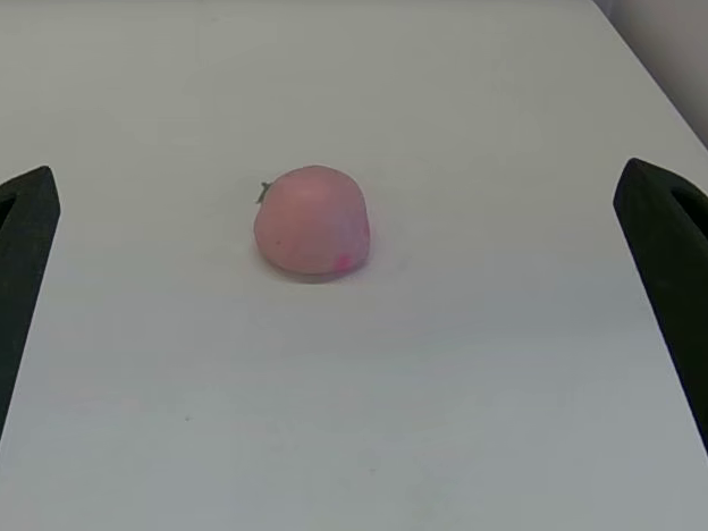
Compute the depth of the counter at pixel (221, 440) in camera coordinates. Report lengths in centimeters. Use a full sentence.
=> The counter at pixel (221, 440) has a depth from the camera of 32.9 cm.
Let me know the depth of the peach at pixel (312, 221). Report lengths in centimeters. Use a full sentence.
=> The camera sees the peach at pixel (312, 221) at a depth of 38.1 cm.
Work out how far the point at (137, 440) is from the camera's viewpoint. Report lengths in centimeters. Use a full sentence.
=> Along the camera's viewing axis, the point at (137, 440) is 32.6 cm out.
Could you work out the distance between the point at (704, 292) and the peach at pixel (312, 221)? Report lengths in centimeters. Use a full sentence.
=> In the real scene, the point at (704, 292) and the peach at pixel (312, 221) are separated by 28.6 cm, point to point.
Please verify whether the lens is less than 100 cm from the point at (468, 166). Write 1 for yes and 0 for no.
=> 1
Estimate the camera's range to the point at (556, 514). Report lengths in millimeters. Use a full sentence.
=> The distance from the camera to the point at (556, 514) is 317 mm.
